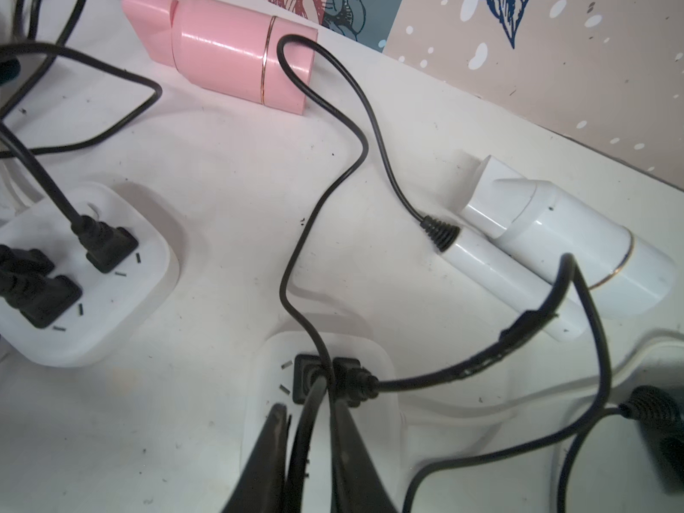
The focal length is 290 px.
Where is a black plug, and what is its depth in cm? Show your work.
Position in the image: (107, 242)
Endpoints: (86, 255), (114, 227)
Size in pixels = sqrt((114 - 86)^2 + (255 - 227)^2) = 40 px
Physical size ≈ 2.3 cm
Distance = focal length * physical size / size in pixels = 290 * 2.3 / 40 = 16.7 cm
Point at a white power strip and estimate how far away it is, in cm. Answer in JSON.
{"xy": [124, 294], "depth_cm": 18.1}
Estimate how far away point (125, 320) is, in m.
0.180
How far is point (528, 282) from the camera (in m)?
0.241
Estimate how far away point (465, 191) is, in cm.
30.3
